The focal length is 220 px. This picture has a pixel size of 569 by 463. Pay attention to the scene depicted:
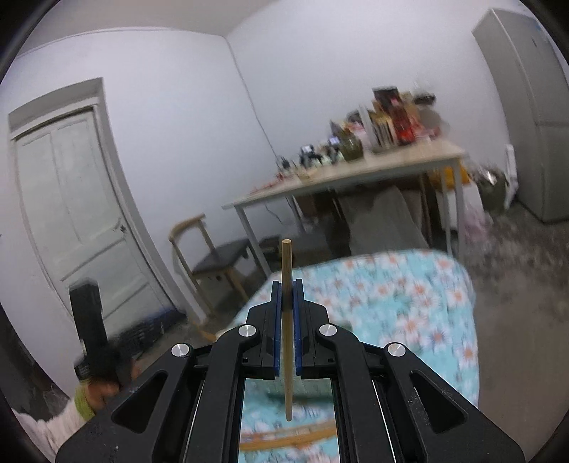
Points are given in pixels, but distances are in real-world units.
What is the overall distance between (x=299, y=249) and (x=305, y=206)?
1.930 feet

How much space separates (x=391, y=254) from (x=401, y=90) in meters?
1.742

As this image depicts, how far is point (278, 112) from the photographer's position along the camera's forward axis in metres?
2.140

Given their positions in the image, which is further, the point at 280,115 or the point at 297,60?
the point at 280,115

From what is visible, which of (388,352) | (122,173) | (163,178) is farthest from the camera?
(163,178)

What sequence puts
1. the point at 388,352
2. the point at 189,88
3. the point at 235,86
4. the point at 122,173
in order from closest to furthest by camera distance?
the point at 388,352
the point at 122,173
the point at 189,88
the point at 235,86

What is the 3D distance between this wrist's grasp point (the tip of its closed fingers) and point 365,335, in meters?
0.333

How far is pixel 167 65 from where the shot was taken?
130.6 centimetres

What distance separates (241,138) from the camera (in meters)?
2.056

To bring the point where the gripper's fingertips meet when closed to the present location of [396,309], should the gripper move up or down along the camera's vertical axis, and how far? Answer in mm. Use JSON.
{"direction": "down", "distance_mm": 121}

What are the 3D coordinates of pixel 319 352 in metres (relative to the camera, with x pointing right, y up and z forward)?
(0.010, -0.043, 0.072)

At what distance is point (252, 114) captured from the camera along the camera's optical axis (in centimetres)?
221.7

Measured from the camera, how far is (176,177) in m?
1.449

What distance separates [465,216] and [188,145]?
213.9cm

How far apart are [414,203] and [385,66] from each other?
4.313ft

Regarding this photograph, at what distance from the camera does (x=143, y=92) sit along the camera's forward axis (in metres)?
1.163

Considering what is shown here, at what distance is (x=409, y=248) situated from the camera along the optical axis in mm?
1310

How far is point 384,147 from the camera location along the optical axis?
3.461ft

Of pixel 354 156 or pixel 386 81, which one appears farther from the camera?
pixel 386 81

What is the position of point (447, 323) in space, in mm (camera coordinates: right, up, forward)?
(291, -166, 305)

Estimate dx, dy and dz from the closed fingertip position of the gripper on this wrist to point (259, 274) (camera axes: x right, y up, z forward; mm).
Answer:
(-277, -325, 1779)

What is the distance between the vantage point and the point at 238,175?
1972 millimetres

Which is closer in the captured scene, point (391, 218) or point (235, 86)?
point (391, 218)

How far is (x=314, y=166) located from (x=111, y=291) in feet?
5.583

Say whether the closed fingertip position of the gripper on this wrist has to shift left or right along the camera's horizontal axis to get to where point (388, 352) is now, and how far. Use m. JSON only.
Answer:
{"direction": "right", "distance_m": 0.033}

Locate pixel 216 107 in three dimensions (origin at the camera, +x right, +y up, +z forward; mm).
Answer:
(-733, 1237, 1795)

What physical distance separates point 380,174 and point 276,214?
167.4cm
